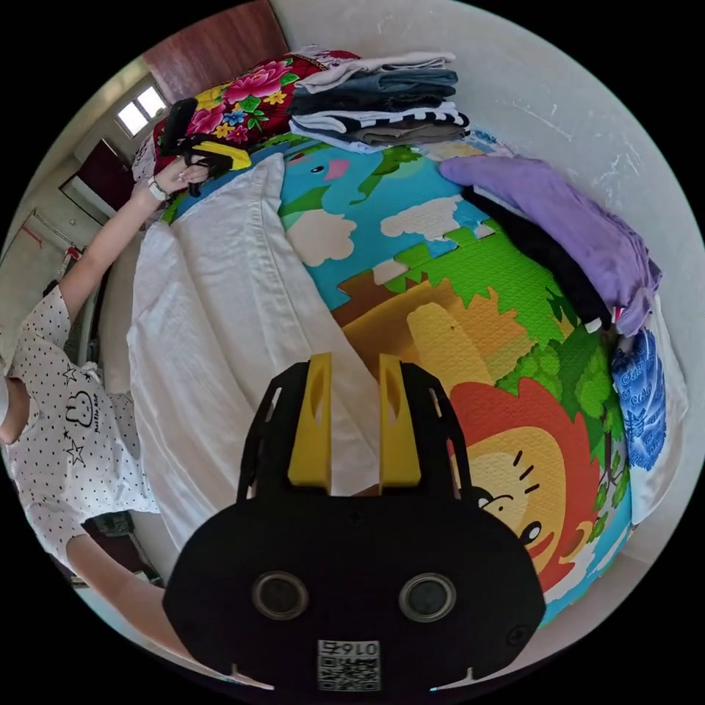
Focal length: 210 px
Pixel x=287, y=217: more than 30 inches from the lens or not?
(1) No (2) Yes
(1) No
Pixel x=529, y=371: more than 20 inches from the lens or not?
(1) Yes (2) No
(2) No
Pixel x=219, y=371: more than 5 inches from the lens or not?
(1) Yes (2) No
(1) Yes
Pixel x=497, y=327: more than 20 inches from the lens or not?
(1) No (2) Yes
(1) No
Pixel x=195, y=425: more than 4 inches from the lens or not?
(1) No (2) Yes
(2) Yes
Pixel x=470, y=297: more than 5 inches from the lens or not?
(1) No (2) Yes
(2) Yes
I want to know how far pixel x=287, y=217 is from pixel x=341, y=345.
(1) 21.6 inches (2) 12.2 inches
(2) 12.2 inches
